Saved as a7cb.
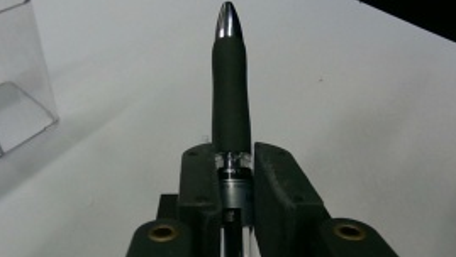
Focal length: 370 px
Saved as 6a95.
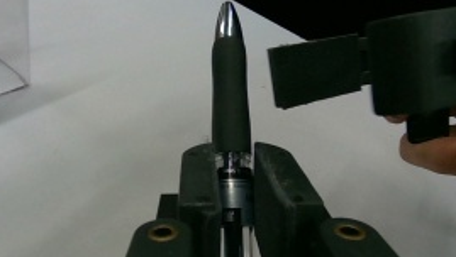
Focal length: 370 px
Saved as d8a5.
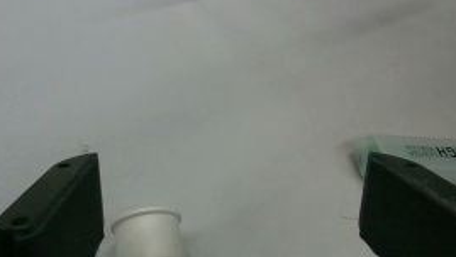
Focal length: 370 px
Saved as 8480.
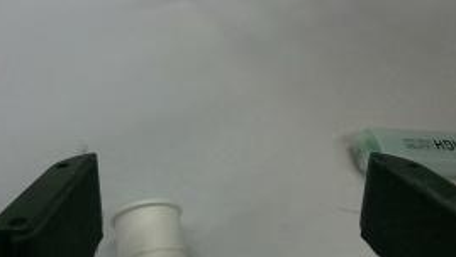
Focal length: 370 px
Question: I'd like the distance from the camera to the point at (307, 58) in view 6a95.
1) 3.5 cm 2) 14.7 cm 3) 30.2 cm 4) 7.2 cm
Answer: 2)

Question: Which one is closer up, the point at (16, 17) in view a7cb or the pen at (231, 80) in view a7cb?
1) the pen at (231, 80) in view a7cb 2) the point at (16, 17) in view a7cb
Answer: 1)

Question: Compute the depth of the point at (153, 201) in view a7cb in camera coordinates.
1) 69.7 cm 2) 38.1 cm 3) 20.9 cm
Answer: 3)

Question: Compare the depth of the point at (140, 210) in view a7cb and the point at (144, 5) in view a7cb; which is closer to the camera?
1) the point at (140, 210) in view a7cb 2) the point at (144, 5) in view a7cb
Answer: 1)

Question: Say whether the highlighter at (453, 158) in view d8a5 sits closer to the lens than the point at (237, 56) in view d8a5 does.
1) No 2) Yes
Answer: 2)

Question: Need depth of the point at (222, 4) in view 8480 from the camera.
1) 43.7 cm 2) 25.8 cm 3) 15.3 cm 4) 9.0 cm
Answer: 2)

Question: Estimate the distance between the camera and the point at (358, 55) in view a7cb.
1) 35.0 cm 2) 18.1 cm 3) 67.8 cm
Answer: 1)

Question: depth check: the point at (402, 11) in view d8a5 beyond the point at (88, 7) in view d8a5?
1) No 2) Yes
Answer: 2)

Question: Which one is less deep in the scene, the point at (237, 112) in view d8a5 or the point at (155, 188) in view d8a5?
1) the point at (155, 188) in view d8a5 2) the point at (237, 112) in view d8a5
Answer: 1)

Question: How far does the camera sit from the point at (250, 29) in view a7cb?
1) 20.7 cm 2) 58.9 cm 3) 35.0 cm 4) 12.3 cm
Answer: 3)

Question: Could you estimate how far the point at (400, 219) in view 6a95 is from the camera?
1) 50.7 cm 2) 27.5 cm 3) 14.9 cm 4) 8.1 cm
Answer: 2)

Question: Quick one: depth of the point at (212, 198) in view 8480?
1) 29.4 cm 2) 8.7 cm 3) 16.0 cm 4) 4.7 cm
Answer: 3)

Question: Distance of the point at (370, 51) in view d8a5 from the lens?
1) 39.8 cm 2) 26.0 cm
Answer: 2)

